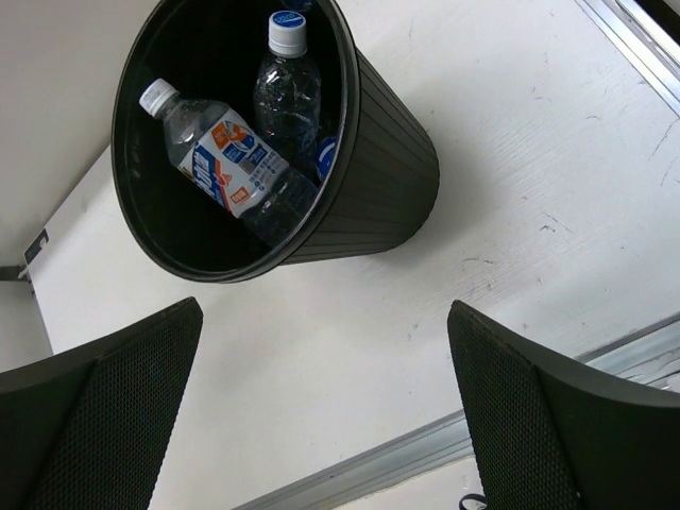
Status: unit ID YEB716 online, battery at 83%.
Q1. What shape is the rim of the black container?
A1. The rim is round, looking like an oval from this angle.

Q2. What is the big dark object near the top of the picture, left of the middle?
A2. A black trash bin

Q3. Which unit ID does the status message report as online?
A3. The unit ID reported as online is YEB716.

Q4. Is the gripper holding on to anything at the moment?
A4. No, the gripper is open and isn't holding or touching anything.

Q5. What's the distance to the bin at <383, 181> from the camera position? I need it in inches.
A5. Roughly 12.7 inches.

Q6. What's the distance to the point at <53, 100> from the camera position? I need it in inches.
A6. Roughly 26.3 inches.

